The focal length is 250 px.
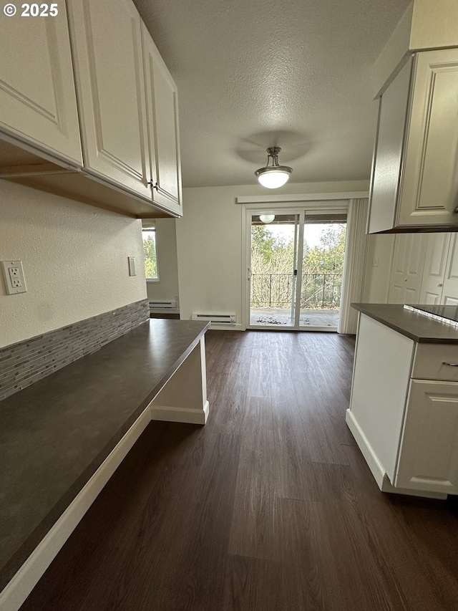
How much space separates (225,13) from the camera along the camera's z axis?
1.18m

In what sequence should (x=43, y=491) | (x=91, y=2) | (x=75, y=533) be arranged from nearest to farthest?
(x=43, y=491) < (x=91, y=2) < (x=75, y=533)

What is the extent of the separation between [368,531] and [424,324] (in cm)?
107

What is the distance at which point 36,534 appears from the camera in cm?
44

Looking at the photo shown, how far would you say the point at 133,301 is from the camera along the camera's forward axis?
5.49 ft

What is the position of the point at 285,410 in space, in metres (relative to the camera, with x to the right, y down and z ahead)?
(0.48, 0.90, 2.10)

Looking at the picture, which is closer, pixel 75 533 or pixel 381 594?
pixel 381 594

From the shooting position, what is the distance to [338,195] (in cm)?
371

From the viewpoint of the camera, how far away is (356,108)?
1.93 m

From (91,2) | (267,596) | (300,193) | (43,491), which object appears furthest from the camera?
(300,193)

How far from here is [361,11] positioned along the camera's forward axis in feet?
3.88

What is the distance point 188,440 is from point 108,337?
0.96 metres

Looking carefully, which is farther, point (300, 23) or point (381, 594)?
point (300, 23)

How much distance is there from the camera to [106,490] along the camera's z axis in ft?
4.57

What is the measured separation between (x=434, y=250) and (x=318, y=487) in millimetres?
2673

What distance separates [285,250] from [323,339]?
5.19ft

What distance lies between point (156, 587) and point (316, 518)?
78 centimetres

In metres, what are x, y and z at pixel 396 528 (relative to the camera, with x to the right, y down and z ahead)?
(0.82, 1.09, 1.20)

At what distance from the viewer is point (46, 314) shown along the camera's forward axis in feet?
3.39

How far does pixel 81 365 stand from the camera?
1.10m

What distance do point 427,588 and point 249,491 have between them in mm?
797

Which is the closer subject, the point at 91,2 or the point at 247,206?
the point at 91,2

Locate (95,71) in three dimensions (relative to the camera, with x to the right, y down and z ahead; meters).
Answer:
(-0.45, -0.78, 0.82)
